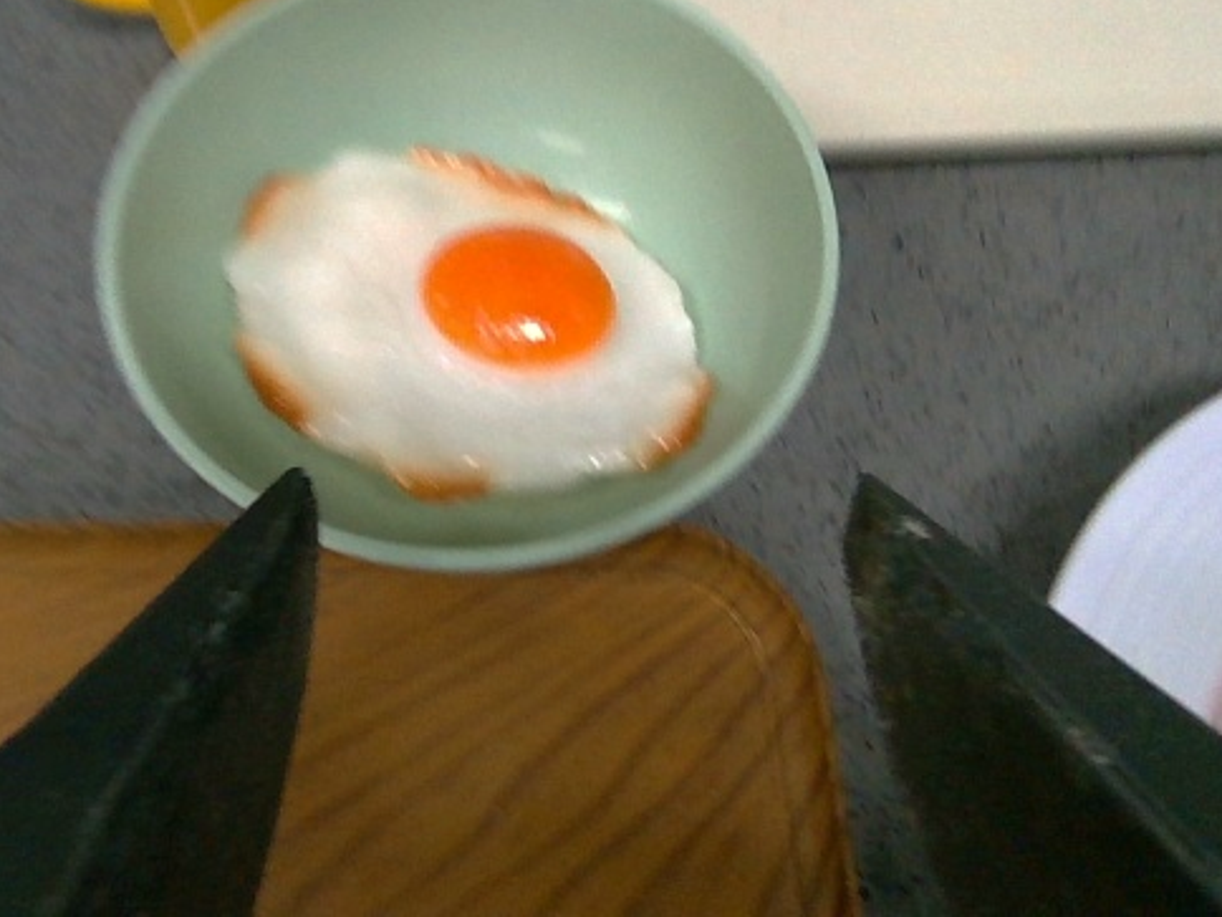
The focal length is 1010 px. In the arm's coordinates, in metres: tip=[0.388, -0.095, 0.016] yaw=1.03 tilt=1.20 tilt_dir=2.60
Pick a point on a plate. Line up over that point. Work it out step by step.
Plate: at (1172, 574)
Where the gripper would land: (531, 780)
Error right in the image ≈ 0.117 m
Error up in the image ≈ 0.031 m
Image right, in the arm's axes = (cos(yaw), sin(yaw)) = (cos(1.03), sin(1.03)) = (0.515, 0.857)
Image up, in the arm's axes = (-sin(yaw), cos(yaw)) = (-0.857, 0.515)
Move = error right × image right + error up × image up = 0.117 × (0.515, 0.857) + 0.031 × (-0.857, 0.515) = (0.034, 0.116) m
Goal = tip + move = (0.388, -0.095) + (0.034, 0.116) = (0.422, 0.021) m
Distance to move = √(0.034² + 0.116²) = 0.121 m
Lined up already (within 0.02 m)? 0.121 ≥ 0.02, so no
